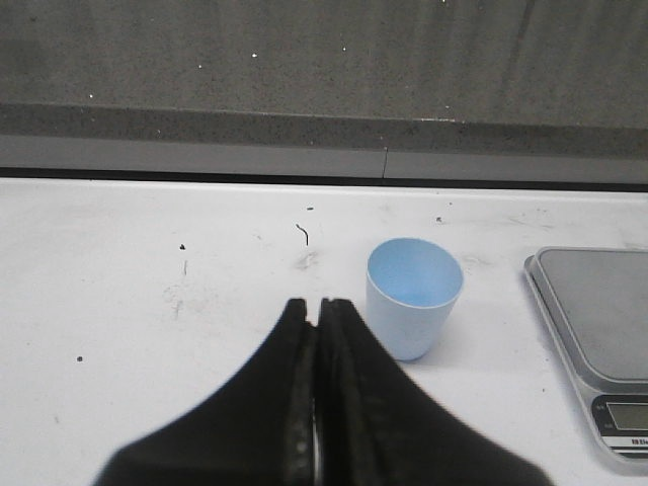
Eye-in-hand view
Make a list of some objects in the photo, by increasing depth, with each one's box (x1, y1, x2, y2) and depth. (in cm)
- silver digital scale: [524, 248, 648, 473]; 42.9 cm
- light blue cup: [367, 238, 464, 360]; 44.2 cm

